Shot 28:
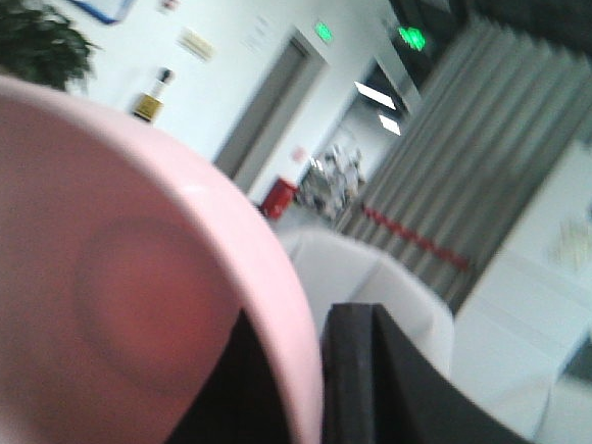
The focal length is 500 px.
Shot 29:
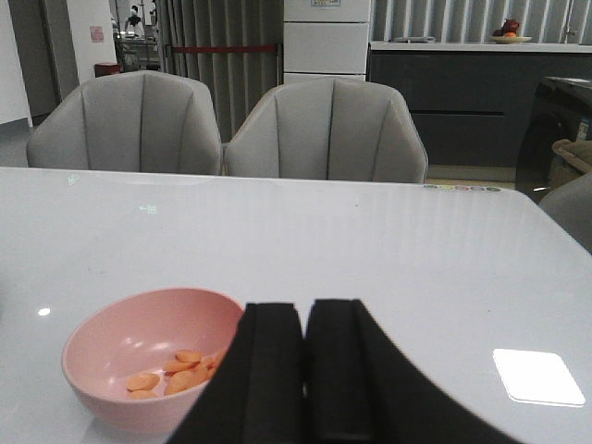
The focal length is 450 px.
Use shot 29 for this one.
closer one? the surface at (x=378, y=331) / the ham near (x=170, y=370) surface at (x=378, y=331)
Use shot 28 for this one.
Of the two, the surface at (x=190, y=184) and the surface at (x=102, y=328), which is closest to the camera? surface at (x=190, y=184)
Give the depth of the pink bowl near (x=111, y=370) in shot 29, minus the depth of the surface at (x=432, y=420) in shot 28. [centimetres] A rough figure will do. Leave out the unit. 29
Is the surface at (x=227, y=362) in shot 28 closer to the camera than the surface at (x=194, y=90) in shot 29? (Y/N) Y
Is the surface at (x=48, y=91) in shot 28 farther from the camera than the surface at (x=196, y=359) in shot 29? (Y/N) N
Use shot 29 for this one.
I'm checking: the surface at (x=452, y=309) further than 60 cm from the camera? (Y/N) N
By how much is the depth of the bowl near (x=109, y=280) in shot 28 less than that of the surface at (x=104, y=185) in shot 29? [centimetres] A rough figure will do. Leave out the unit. 69
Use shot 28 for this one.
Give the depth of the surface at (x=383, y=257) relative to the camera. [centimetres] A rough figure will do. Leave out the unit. 106
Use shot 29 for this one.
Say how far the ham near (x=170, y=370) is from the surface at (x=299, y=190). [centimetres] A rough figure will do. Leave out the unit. 50
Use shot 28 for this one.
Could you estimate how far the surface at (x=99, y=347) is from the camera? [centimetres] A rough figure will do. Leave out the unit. 17
